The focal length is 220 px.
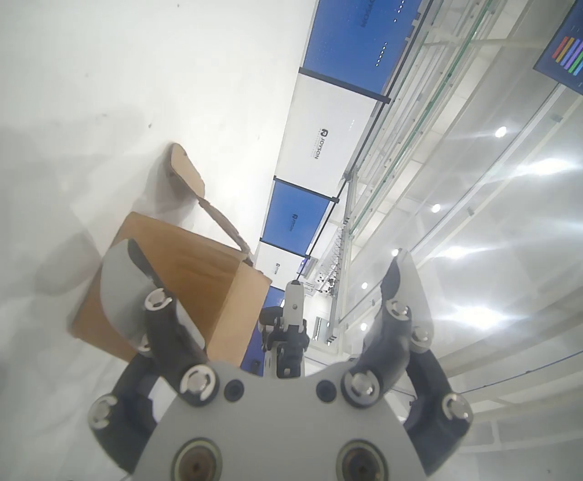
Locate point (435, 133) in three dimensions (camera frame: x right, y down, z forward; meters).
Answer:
(3.299, -2.314, 4.549)

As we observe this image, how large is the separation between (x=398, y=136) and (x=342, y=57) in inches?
129.00

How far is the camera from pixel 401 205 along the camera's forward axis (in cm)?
544.2

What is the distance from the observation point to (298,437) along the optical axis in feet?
0.166

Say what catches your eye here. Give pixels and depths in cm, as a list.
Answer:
- cardboard carton (182, 273): 13.5 cm

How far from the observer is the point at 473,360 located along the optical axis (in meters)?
3.844

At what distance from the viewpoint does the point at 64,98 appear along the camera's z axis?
0.079m

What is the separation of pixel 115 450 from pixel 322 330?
6616 mm

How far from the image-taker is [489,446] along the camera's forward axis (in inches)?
122.92

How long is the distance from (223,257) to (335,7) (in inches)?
122.58

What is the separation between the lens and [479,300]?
381.9cm

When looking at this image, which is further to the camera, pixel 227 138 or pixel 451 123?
pixel 451 123

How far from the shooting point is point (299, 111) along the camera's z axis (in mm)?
2704

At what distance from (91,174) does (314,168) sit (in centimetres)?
312.5

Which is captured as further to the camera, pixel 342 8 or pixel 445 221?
pixel 445 221

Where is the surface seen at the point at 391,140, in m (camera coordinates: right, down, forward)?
(2.499, -2.309, 4.962)

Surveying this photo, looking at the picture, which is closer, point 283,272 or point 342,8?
point 342,8

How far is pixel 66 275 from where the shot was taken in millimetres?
110
